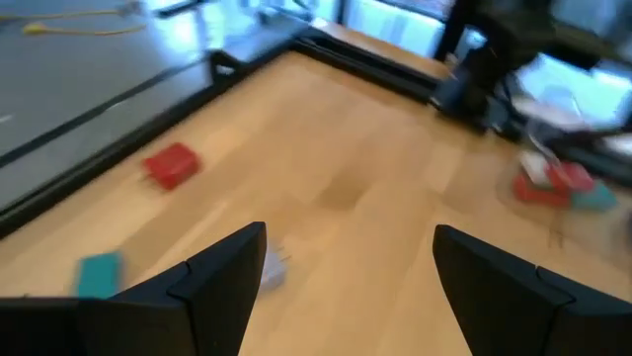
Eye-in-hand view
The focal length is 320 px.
### Of the point at (90, 126) and the point at (142, 154), which one is farther from the camera?
point at (90, 126)

### Of the point at (42, 46) and the point at (113, 19), which one is farther from the camera?
point at (113, 19)

### Of the point at (174, 289) and the point at (110, 274), which one is farther from the camera?
point at (110, 274)

### How far into the scene is the point at (615, 153), counting from the camera? Give it in cm. Just the number.
51.2

### Distance of the point at (90, 126) relative to the point at (615, 153)? Give it in cm. Just the number.
200.5

### How far are the point at (42, 46) and the point at (113, 19) from each other? Give it in cm. Just the number.
53.1

